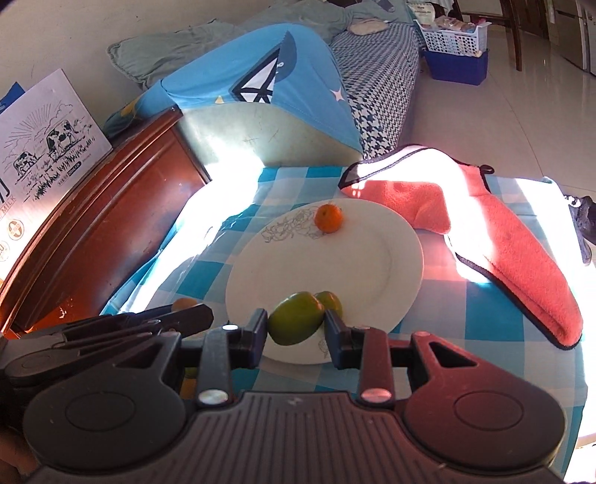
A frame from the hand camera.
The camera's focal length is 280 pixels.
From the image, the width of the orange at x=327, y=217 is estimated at 0.031 m.
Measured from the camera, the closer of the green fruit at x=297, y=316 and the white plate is the green fruit.
